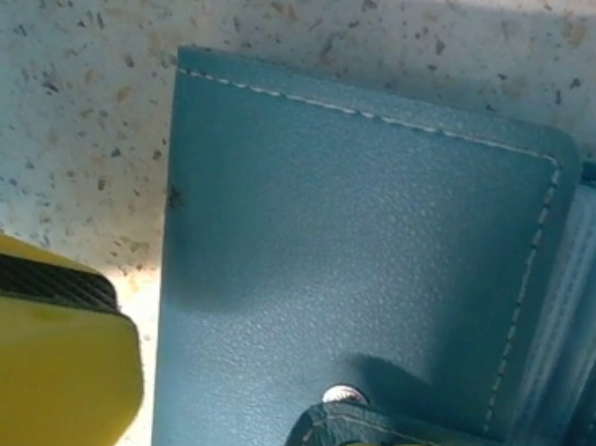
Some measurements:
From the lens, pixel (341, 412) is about 10.0cm away.
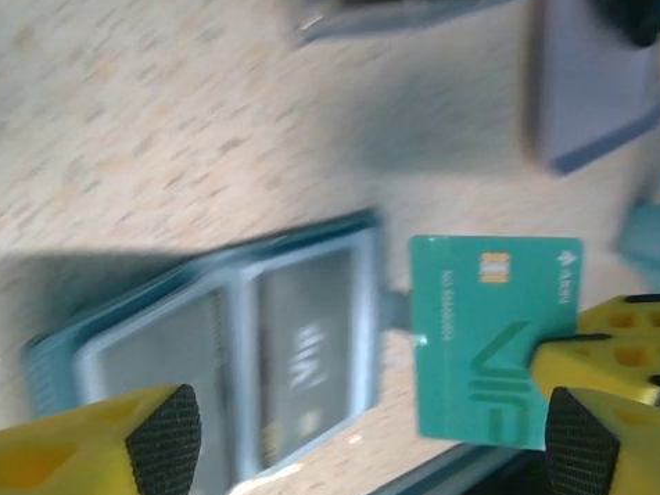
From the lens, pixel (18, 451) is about 7.3cm away.
